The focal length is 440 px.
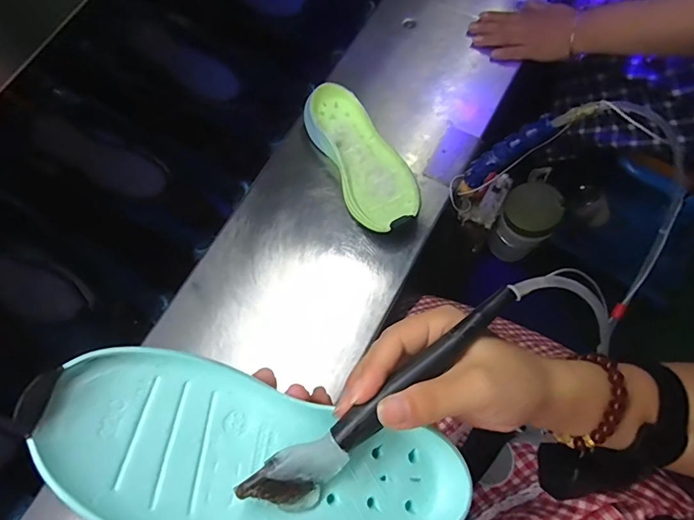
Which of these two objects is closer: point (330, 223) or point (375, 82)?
point (330, 223)

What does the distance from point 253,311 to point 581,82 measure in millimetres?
756

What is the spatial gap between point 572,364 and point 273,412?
6.80 inches

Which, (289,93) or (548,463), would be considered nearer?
(548,463)

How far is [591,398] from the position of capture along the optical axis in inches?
9.89

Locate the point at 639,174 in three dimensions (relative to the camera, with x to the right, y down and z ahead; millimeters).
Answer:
(565, -165, 850)

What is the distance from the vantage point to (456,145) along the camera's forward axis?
0.596m

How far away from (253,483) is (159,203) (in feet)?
1.644

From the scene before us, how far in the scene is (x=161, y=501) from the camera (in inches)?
8.41

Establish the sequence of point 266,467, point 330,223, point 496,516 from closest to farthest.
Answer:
point 266,467 → point 496,516 → point 330,223

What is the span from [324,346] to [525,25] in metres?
0.544

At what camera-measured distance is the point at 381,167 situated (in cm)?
56.8

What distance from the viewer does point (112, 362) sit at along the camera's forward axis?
220 millimetres

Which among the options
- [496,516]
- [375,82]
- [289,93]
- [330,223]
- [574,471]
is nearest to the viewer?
[574,471]

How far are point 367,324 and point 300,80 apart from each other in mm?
426

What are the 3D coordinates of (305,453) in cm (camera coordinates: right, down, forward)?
(-2.1, 9.6, 21.9)

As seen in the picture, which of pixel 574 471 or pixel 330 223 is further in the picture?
pixel 330 223

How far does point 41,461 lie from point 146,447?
0.044 meters

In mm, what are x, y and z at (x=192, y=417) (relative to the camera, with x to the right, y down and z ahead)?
(-82, 83, 232)

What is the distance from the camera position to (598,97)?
822 millimetres

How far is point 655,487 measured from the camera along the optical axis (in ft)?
1.100

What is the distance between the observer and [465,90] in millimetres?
635

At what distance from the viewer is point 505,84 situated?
0.642 m
